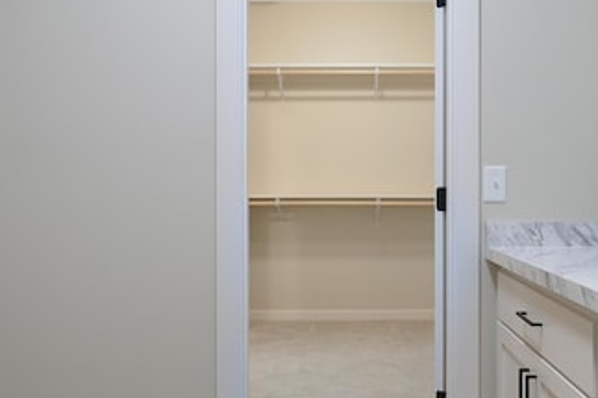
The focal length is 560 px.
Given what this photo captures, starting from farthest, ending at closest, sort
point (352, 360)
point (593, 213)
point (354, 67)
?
point (354, 67), point (352, 360), point (593, 213)

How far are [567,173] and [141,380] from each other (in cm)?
152

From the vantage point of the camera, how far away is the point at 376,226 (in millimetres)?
4567

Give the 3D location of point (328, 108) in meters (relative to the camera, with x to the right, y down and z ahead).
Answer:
(0.25, -0.73, 4.49)

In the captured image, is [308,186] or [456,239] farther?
[308,186]

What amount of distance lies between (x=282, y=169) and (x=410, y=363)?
186cm

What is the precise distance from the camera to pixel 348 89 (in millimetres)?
4468

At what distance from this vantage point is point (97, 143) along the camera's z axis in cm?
186

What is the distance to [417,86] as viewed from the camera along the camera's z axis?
4432 mm

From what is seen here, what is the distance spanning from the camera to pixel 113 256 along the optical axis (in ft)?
6.10

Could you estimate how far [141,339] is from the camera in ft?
6.08

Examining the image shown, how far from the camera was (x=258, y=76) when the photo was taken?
175 inches

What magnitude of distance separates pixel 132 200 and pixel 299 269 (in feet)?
9.44

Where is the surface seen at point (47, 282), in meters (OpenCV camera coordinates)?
(-0.79, 0.26, 1.88)

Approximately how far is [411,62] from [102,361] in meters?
3.42

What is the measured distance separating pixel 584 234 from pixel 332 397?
1.69 metres

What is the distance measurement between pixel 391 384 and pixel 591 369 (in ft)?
7.11

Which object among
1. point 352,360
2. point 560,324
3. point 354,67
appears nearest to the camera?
point 560,324

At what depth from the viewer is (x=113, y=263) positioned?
1861mm

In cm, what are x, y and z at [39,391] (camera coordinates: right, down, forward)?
(-81, 61, 188)

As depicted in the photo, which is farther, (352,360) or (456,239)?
(352,360)

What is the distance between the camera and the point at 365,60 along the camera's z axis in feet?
14.7

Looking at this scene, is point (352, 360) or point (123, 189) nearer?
point (123, 189)
